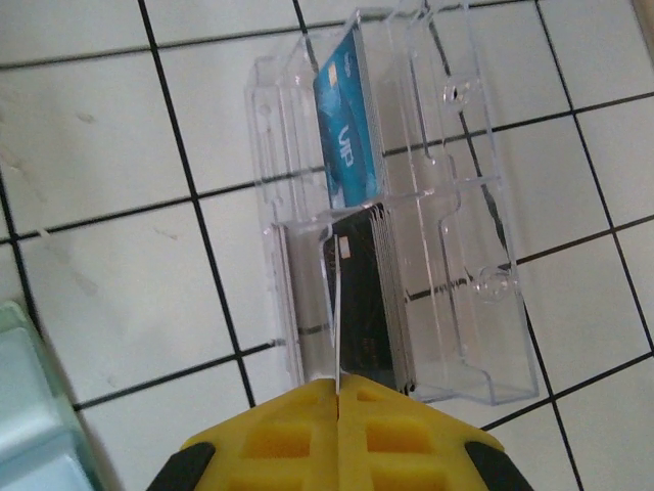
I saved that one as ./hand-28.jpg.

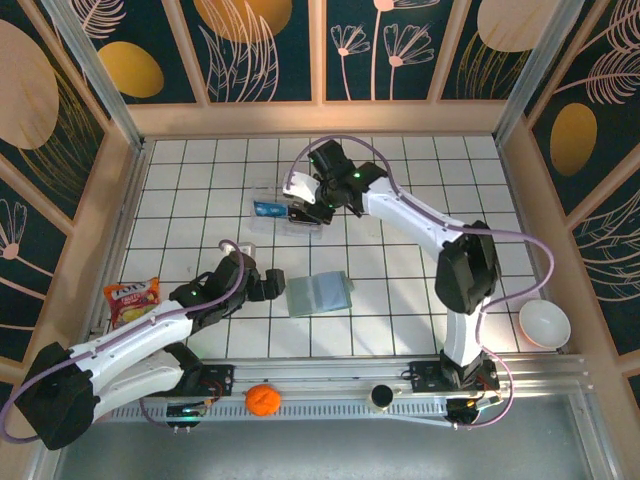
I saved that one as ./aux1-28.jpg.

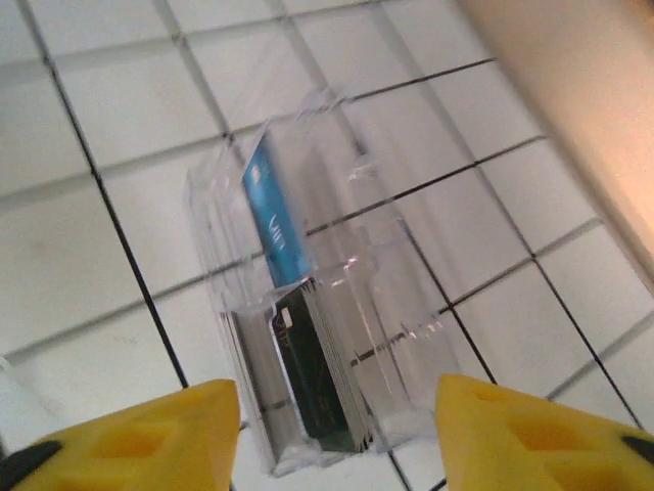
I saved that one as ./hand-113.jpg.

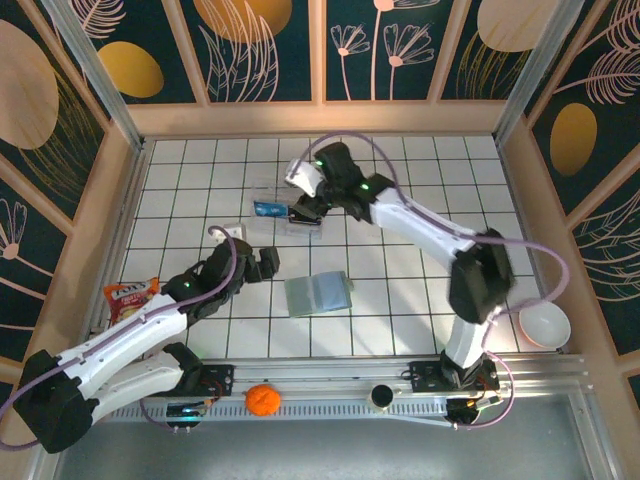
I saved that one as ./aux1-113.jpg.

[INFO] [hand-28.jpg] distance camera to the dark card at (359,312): 7.9 in
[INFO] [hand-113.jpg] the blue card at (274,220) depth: 9.7 in
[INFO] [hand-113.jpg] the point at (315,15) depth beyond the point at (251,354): 4.5 in
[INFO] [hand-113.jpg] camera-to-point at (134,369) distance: 9.8 in
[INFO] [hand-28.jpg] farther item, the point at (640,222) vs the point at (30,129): The point at (640,222)
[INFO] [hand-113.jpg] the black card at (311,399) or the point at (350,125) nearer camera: The black card at (311,399)
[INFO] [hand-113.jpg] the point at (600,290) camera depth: 14.3 in
